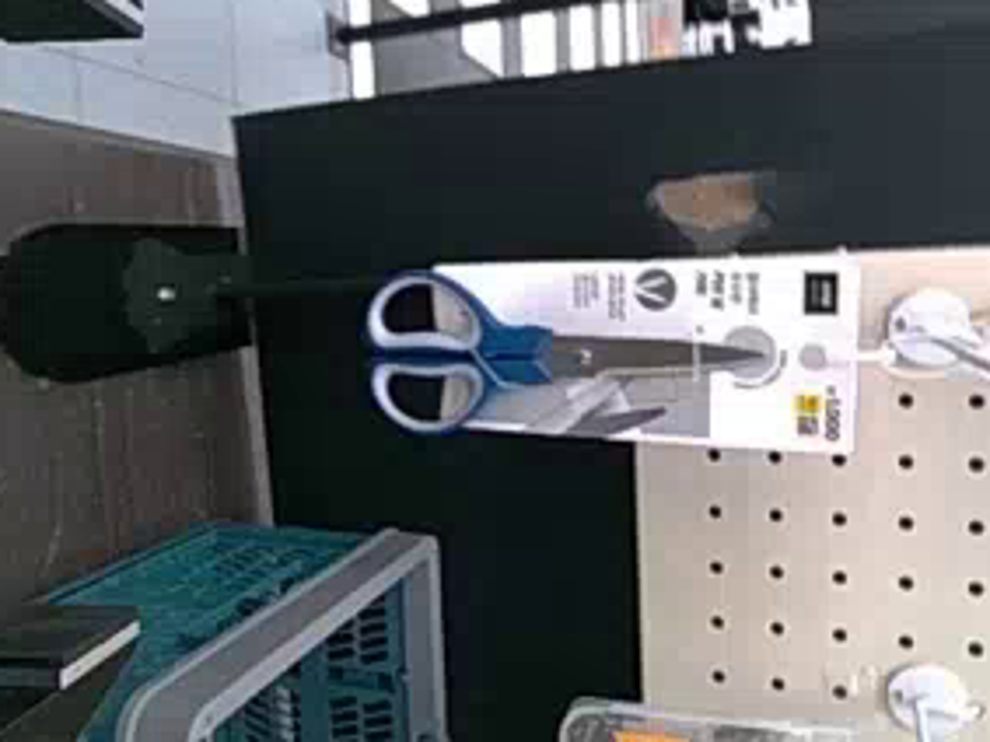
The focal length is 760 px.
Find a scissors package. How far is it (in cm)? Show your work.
Location: (687, 351)
Endpoints: (470, 355), (855, 355)
Span in pixels = 855 - 470 = 385 px
Actual span ≈ 15.1 cm
Distance from the camera = focal length × actual span / span in pixels = 760 × 15.1 / 385 = 29.8 cm
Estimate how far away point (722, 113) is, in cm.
40.0
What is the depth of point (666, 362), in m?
0.30
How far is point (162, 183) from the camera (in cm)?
44.4
